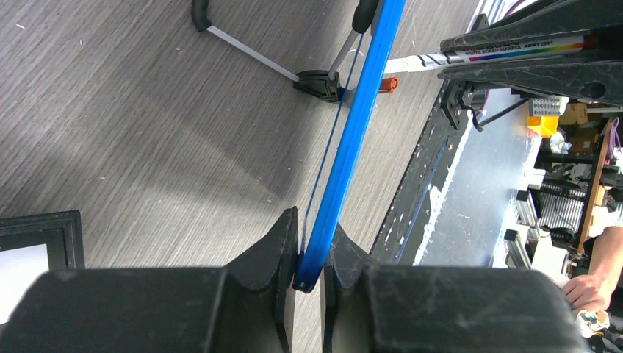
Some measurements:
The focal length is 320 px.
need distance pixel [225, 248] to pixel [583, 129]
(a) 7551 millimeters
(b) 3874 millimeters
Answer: b
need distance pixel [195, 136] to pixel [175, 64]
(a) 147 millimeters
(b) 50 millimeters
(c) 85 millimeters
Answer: b
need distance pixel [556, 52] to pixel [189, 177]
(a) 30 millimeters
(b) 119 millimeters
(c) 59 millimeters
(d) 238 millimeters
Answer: d
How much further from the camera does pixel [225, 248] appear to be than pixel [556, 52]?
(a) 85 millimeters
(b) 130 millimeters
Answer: a
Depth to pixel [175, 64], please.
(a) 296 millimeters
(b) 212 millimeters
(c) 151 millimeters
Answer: b
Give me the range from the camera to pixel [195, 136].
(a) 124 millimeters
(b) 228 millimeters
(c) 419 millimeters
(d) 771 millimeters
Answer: b
